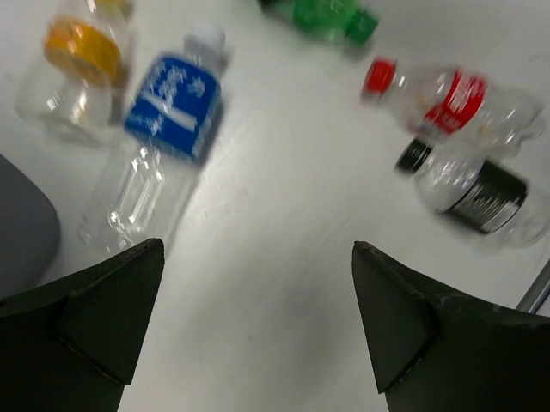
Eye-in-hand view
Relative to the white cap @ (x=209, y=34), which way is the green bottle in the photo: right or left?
Right.
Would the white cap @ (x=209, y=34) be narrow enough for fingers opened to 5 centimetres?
Yes.
